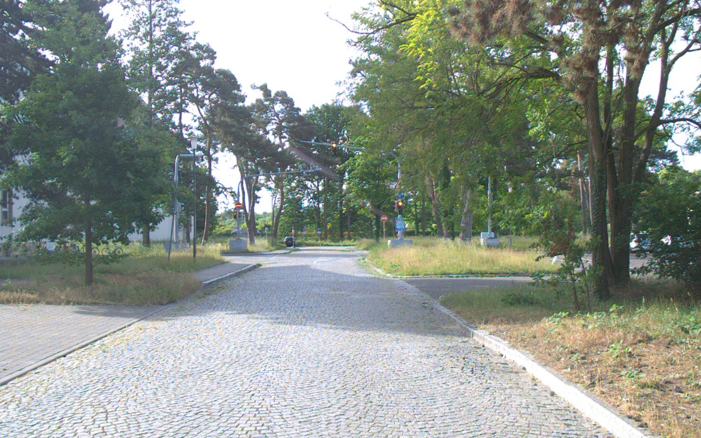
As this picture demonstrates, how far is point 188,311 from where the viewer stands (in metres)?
15.4

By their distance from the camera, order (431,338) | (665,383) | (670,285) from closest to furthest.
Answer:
(665,383)
(431,338)
(670,285)

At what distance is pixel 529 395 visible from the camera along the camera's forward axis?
6936 millimetres

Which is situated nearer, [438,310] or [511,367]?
[511,367]

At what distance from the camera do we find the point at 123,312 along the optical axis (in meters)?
15.6

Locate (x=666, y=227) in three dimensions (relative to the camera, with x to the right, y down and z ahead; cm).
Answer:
(582, 16, 1336)

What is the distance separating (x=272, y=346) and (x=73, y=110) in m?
11.3

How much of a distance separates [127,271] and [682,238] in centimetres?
1797

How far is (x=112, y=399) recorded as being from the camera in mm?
6874

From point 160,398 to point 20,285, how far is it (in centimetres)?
1541

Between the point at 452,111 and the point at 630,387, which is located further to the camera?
the point at 452,111

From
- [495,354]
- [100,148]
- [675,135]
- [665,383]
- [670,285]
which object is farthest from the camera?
[100,148]

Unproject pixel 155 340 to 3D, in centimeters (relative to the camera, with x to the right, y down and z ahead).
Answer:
(-298, 177, 1088)

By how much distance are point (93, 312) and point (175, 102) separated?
4708 cm

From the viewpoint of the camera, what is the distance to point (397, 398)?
22.5 feet

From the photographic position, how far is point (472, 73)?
15027 millimetres

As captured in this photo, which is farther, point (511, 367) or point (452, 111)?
point (452, 111)

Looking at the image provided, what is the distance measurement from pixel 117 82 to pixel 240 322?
929 cm

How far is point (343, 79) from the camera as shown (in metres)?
17.2

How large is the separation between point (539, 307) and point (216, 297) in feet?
29.8

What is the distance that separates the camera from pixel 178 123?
199 ft

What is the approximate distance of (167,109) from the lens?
61.6m

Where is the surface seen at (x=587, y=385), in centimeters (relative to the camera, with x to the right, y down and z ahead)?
(224, 151, 683)
